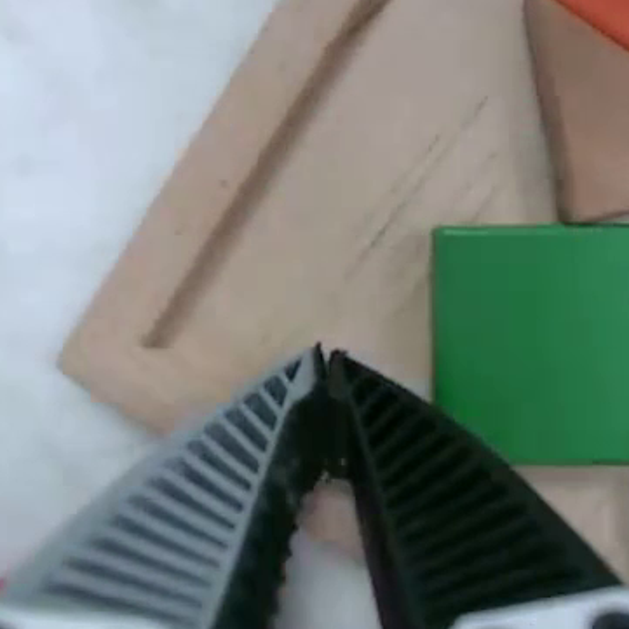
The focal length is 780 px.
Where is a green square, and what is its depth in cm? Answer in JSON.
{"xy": [553, 317], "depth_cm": 11.5}
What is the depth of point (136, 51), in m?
0.122
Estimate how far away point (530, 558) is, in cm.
8.5
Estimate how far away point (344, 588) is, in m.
0.126
